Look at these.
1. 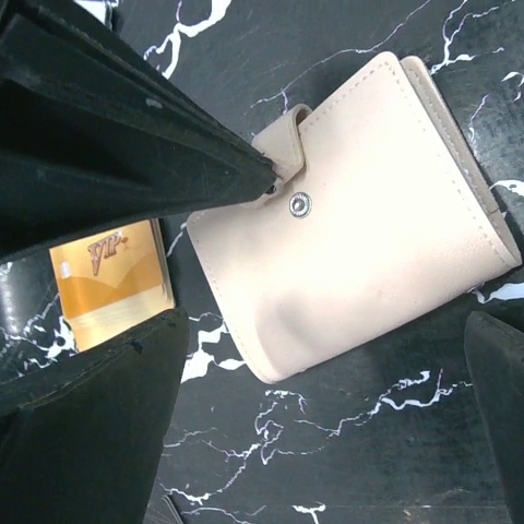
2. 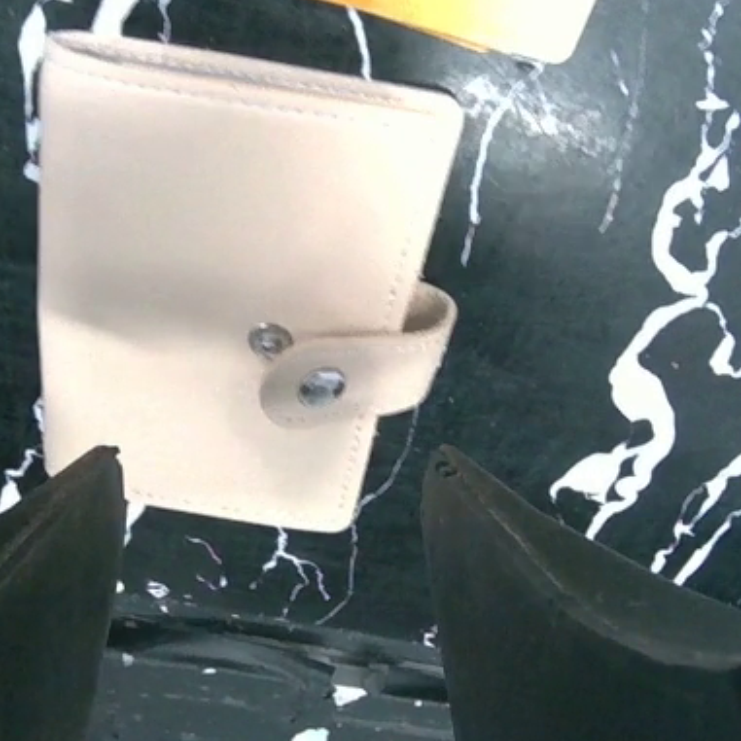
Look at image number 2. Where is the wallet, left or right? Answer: left
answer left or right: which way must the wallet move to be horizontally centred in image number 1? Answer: left
